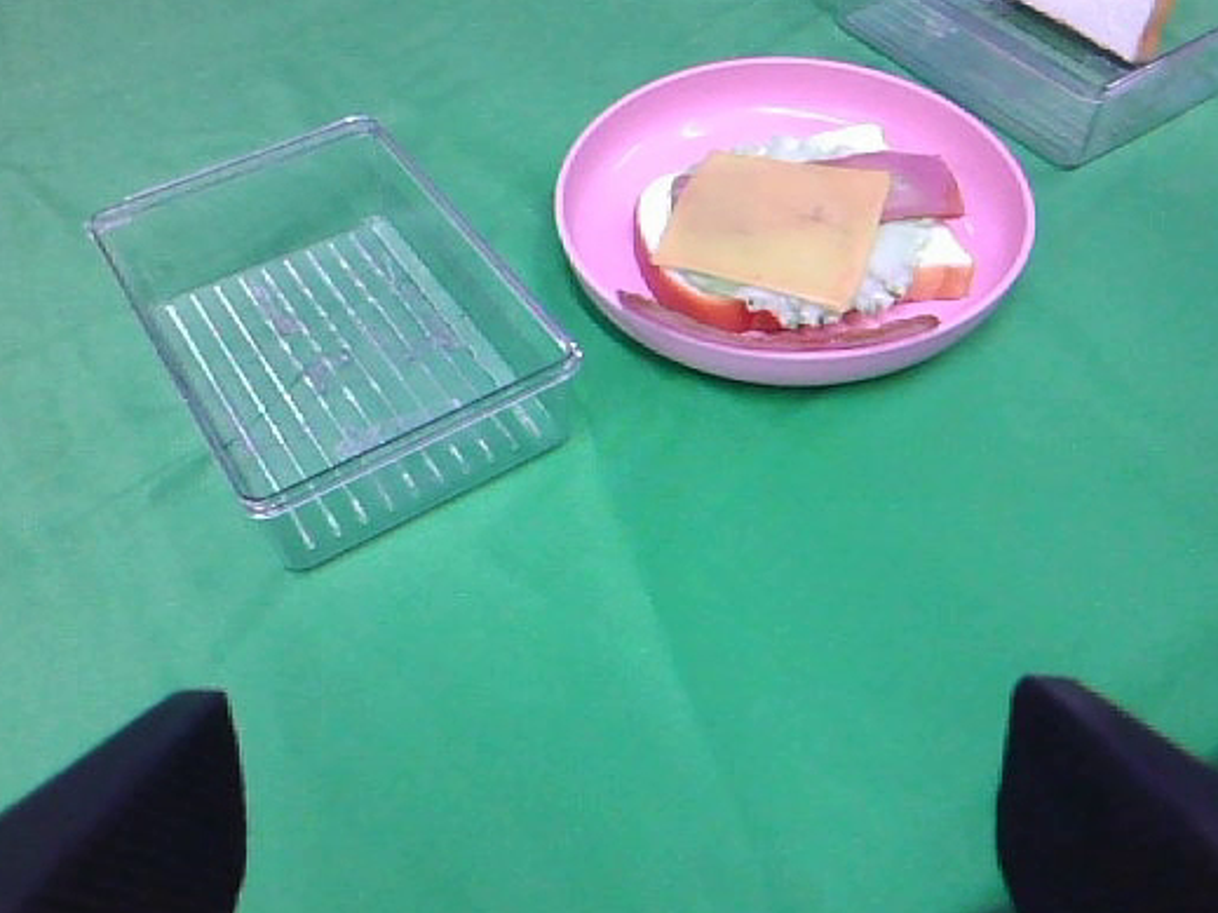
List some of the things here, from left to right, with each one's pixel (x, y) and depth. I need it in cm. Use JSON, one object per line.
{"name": "clear plastic container", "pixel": [353, 357], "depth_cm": 49.8}
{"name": "pink plate", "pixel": [672, 120], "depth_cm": 57.3}
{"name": "cheese slice", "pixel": [799, 228], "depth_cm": 50.1}
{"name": "ham slice", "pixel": [855, 329], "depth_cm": 48.4}
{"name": "ham slice", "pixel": [923, 186], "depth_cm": 51.3}

